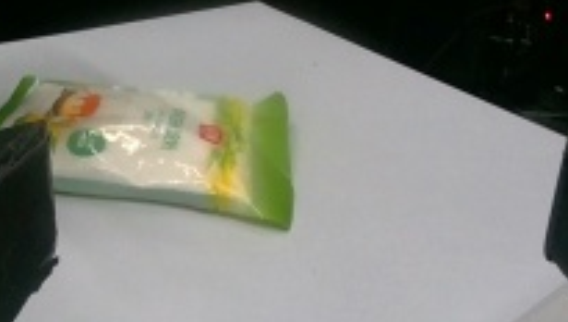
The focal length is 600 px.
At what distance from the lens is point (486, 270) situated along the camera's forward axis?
0.384 metres

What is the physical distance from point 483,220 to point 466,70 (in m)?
1.498

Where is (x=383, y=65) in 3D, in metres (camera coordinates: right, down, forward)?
(0.108, -0.106, 0.666)

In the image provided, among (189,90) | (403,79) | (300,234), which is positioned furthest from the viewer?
(403,79)

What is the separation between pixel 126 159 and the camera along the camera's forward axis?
15.62 inches

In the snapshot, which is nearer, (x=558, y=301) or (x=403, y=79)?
(x=558, y=301)

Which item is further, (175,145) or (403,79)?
(403,79)

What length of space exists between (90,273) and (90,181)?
7.1 centimetres

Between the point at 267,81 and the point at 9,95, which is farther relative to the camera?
the point at 267,81

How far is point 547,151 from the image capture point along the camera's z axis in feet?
1.747

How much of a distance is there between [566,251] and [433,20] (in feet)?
5.604

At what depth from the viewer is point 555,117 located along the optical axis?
210.6cm

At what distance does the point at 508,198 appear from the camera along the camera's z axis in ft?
1.511

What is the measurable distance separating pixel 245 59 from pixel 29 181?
22.14 inches

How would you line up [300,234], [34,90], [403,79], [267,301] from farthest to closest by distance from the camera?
[403,79] > [34,90] > [300,234] > [267,301]

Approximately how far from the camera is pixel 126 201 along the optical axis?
0.399 m

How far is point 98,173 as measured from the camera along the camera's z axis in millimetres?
385

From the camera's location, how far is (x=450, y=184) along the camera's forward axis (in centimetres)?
46.6

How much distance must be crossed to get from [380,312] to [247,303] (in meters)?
0.074

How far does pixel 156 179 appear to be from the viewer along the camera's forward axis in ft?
1.279

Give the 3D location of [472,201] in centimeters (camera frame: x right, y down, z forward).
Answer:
(13.6, 2.8, 45.0)

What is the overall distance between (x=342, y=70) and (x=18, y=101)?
0.326 m

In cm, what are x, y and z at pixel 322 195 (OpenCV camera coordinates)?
(2.7, 2.4, 43.3)
